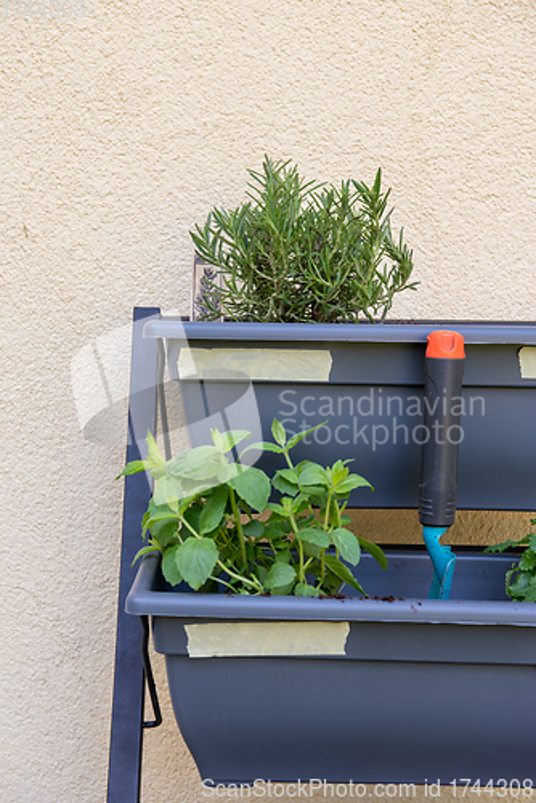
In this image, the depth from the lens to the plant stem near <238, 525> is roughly 57.8 centimeters.
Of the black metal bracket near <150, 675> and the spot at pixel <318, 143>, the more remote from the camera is the spot at pixel <318, 143>.
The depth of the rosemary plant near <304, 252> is 62.4 centimeters.
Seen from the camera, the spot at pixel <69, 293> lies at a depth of 80.1 centimeters.
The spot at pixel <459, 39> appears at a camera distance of 78.8 centimeters.
